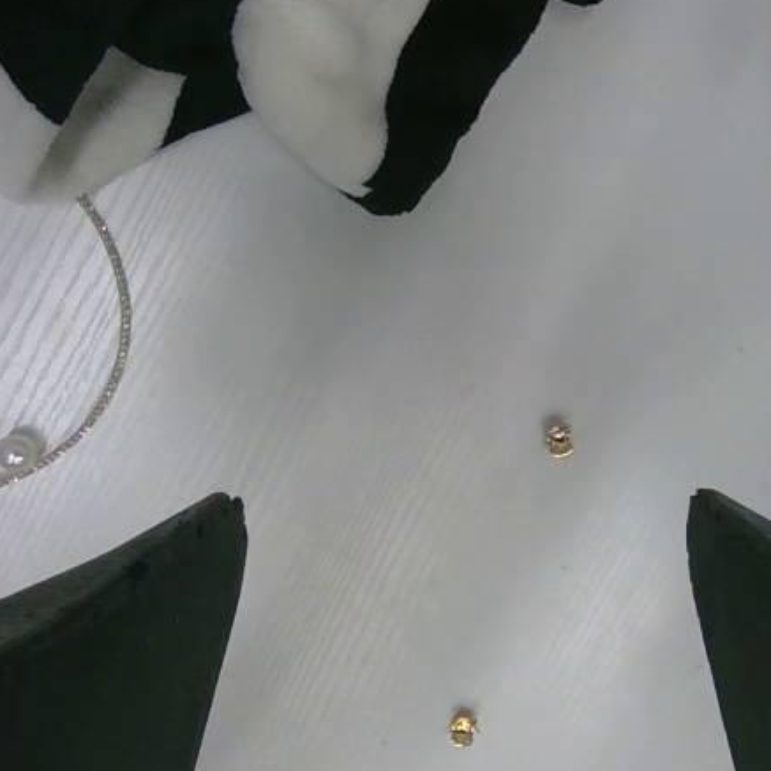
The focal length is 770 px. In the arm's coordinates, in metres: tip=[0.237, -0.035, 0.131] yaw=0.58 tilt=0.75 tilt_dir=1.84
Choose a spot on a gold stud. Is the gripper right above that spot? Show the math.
Gold stud: at (463, 727)
Spot straight below the gripper: (368, 406)
Offset right in the image ~ 0.034 m
Offset up in the image ~ -0.131 m
Image right, in the arm's axes = (cos(yaw), sin(yaw)) = (cos(0.58), sin(0.58)) = (0.836, 0.548)
Image up, in the arm's axes = (-sin(yaw), cos(yaw)) = (-0.548, 0.836)
Move = offset right * image right + offset up * image up = 0.034 * (0.836, 0.548) + (-0.131) * (-0.548, 0.836) = (0.100, -0.091) m
New position = tip + move = (0.237, -0.035) + (0.100, -0.091) = (0.337, -0.126) m
Distance to move = sqrt(0.100**2 + (-0.091)**2) = 0.135 m
Lined up (within 0.02 m)? 0.135 >= 0.02, so no
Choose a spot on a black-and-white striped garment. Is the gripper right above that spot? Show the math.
Black-and-white striped garment: at (57, 80)
Spot straight below the gripper: (368, 406)
Offset right in the image ~ -0.079 m
Offset up in the image ~ 0.091 m
Image right, in the arm's axes = (cos(yaw), sin(yaw)) = (cos(0.58), sin(0.58)) = (0.836, 0.548)
Image up, in the arm's axes = (-sin(yaw), cos(yaw)) = (-0.548, 0.836)
Move = offset right * image right + offset up * image up = -0.079 * (0.836, 0.548) + 0.091 * (-0.548, 0.836) = (-0.116, 0.033) m
New position = tip + move = (0.237, -0.035) + (-0.116, 0.033) = (0.121, -0.002) m
Distance to move = sqrt((-0.116)**2 + 0.033**2) = 0.121 m
Lined up (within 0.02 m)? 0.121 >= 0.02, so no
